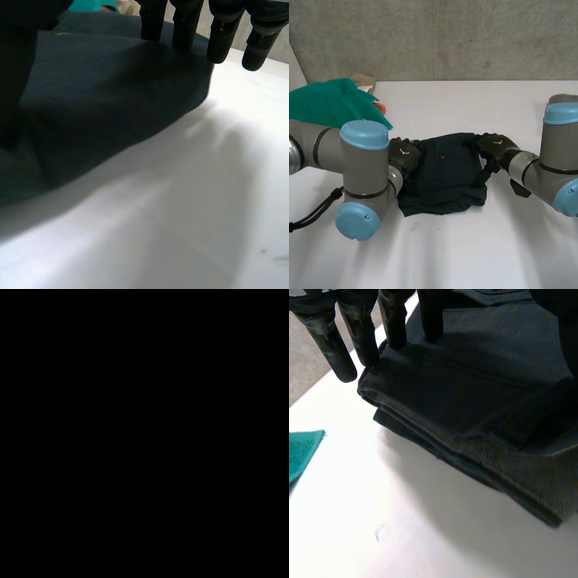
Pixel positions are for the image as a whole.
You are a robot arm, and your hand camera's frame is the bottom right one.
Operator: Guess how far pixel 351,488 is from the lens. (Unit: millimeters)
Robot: It's roughly 196 millimeters from the lens.
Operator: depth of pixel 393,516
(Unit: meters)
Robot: Somewhere near 0.157 meters.
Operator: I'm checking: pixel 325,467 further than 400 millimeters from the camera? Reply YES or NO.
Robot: NO
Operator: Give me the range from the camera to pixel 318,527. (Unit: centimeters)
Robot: 18.5 centimeters.
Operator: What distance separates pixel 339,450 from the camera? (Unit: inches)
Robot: About 9.8 inches from the camera.
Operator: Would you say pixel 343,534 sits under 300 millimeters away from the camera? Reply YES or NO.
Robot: YES
